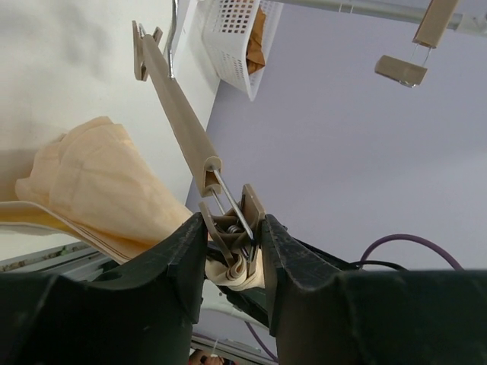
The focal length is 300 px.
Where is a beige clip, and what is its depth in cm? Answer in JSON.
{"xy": [434, 19], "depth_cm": 34.6}
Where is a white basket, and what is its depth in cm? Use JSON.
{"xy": [230, 20], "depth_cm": 58.1}
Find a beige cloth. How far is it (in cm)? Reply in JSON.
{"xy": [90, 189], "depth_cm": 23.0}
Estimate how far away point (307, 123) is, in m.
0.84
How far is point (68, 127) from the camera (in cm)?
32.6
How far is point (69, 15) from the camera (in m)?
0.29
